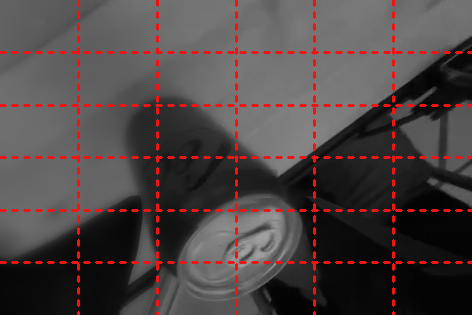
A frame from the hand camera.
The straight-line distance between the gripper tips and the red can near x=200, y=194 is 0.017 m.
